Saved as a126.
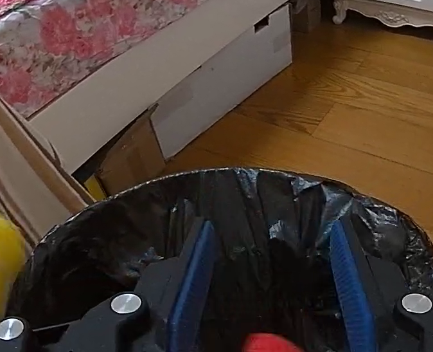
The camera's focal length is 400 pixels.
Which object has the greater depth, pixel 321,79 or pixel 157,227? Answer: pixel 321,79
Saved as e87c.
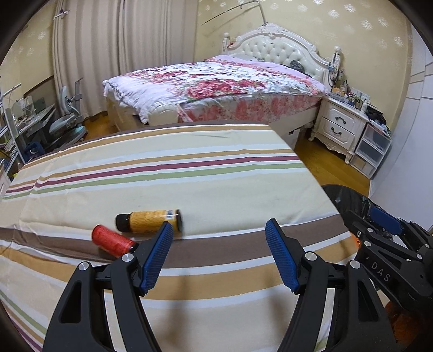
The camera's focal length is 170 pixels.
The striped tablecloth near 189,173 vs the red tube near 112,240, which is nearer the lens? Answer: red tube
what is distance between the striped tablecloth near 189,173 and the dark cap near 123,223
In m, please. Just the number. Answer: 0.115
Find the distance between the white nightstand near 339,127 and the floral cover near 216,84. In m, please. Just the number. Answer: 1.395
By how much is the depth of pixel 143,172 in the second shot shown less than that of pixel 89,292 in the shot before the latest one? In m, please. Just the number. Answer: 0.069
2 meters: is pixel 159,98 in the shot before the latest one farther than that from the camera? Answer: no
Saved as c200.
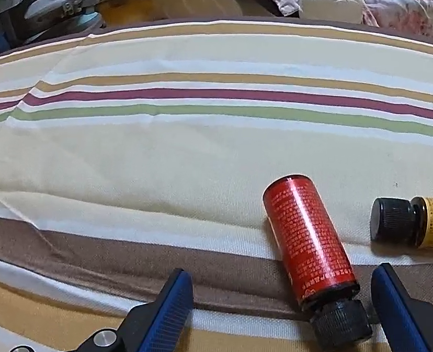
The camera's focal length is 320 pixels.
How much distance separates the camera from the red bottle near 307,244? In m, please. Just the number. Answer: 0.111
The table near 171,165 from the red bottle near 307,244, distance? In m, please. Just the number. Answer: 0.091
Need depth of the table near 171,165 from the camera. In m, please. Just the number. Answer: 0.175
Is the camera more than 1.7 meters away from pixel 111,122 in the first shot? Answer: no
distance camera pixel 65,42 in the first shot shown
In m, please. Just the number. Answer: 0.696
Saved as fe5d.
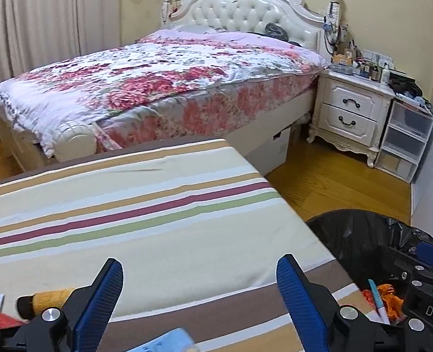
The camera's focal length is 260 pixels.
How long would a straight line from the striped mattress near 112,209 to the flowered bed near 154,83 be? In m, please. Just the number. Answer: 0.528
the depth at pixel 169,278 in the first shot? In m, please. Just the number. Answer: 0.102
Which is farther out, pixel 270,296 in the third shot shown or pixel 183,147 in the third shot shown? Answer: pixel 183,147 in the third shot shown
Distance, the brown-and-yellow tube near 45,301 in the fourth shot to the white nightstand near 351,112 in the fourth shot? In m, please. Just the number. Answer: 1.819
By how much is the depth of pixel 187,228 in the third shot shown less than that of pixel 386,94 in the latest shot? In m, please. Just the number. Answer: 1.184
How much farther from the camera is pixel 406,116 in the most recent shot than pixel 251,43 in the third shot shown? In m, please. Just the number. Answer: 1.079
